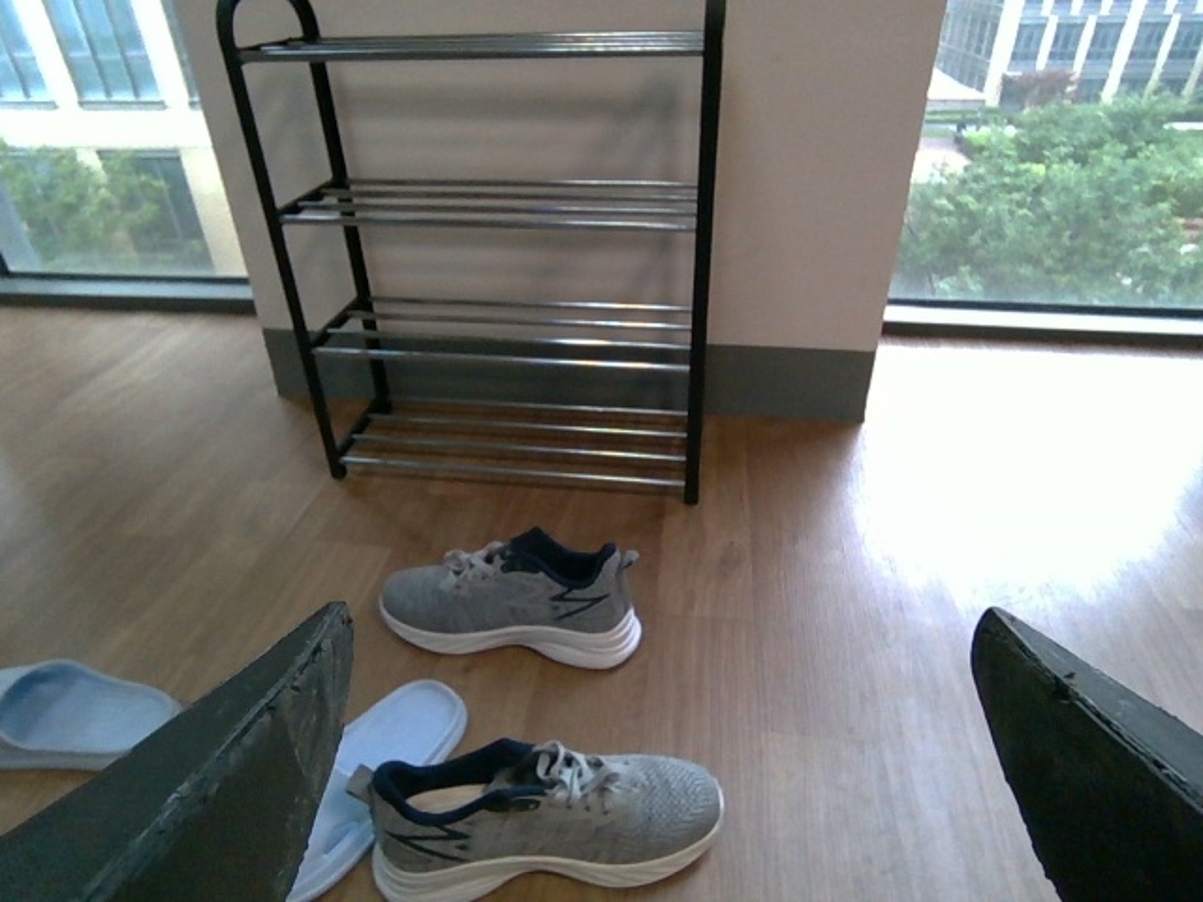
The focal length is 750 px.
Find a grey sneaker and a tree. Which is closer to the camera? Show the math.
Grey sneaker: at (532, 592), depth ≈ 73.8 cm
Tree: at (1072, 205), depth ≈ 140.3 cm
Depths: 73.8 < 140.3
Closer: grey sneaker
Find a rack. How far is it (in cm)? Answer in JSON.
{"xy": [373, 320], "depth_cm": 114.9}
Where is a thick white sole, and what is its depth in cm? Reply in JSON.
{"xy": [583, 649], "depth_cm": 73.3}
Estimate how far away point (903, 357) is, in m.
1.348
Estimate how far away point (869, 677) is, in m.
0.744
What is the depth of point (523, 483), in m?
1.021
